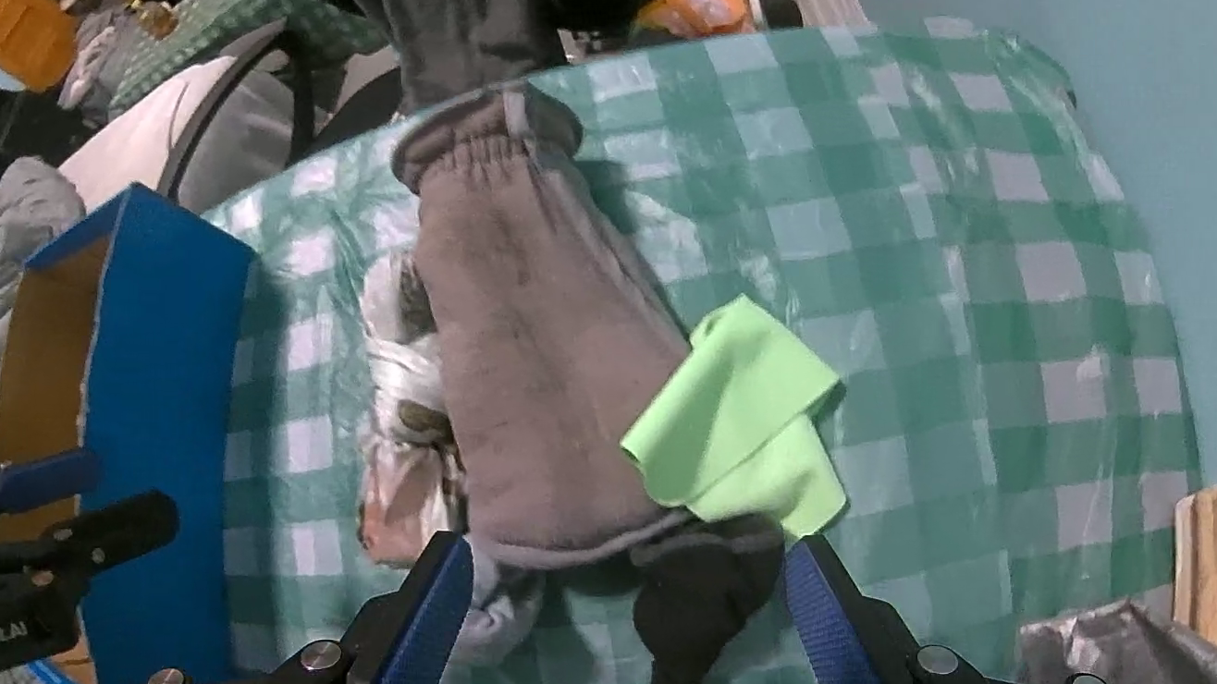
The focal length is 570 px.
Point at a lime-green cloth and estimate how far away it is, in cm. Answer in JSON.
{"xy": [735, 414], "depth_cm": 21.9}
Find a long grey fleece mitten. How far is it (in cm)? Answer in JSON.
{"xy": [541, 377], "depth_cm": 21.3}
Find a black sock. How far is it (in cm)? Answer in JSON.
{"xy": [698, 617], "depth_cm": 19.3}
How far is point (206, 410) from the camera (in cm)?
27.6
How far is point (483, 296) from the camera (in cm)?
21.2
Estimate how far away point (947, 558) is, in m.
0.209
